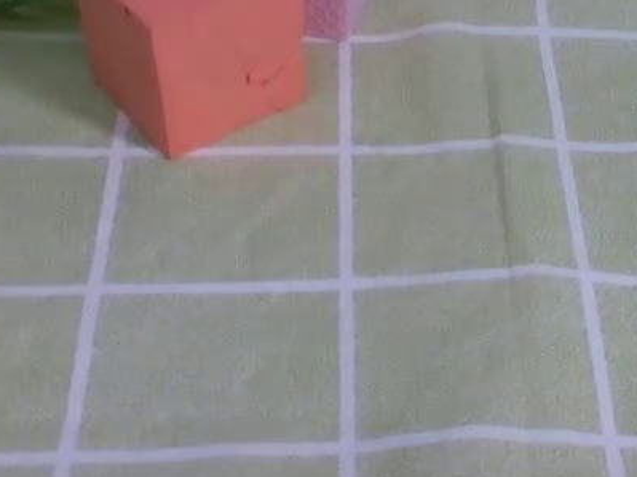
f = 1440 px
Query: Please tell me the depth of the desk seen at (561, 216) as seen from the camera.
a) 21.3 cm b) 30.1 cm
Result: b) 30.1 cm
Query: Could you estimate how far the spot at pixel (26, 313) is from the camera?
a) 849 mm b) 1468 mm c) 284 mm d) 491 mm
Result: c) 284 mm
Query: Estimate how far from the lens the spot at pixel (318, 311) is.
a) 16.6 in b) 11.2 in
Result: b) 11.2 in
